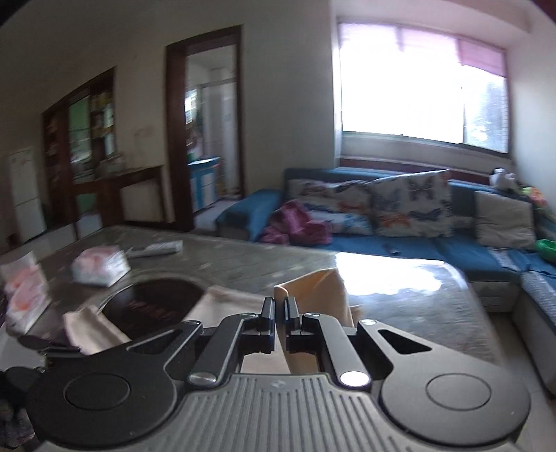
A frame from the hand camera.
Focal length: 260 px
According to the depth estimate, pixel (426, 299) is 0.42 metres from the camera.
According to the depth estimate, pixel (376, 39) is 1.89 metres from the camera.
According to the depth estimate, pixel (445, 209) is 1.54 metres from the camera.
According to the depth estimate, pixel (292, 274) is 0.53 metres from the camera.
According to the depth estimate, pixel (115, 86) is 2.06 metres from the camera.
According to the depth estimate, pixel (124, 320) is 0.38 metres from the camera.
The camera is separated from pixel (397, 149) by 2.23 metres.
